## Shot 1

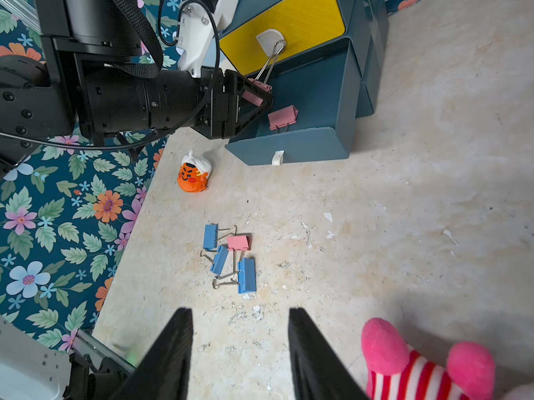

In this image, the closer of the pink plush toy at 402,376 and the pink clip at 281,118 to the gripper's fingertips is the pink plush toy.
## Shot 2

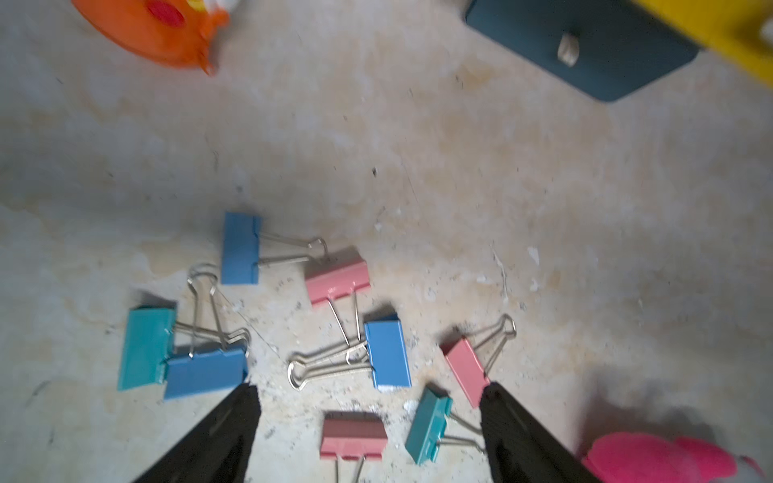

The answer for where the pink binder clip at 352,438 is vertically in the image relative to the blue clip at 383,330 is down.
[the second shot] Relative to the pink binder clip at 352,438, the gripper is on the right.
